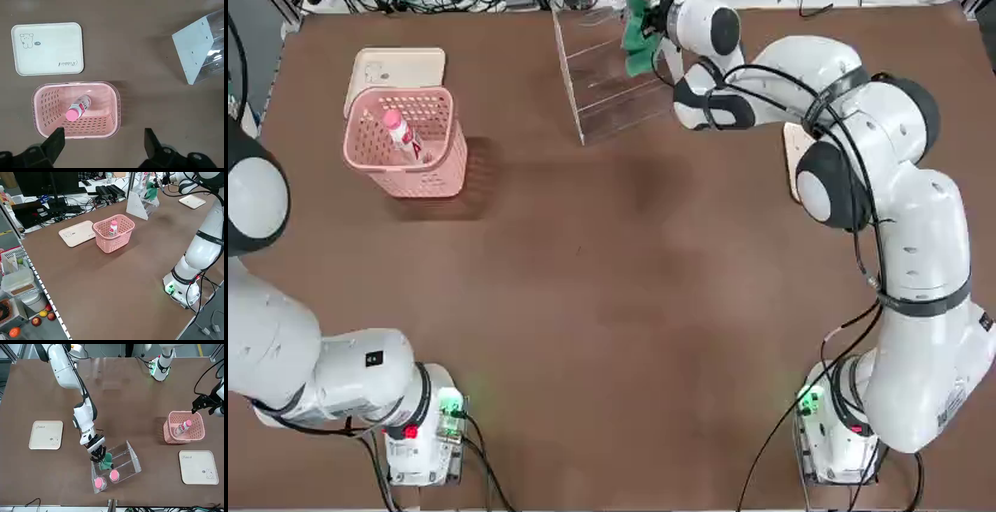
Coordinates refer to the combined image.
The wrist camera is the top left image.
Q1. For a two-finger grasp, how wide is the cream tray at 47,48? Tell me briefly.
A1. About 22.3 centimetres, judging by the image.

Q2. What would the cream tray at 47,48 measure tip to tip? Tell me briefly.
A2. My estimate is 31.5 centimetres.

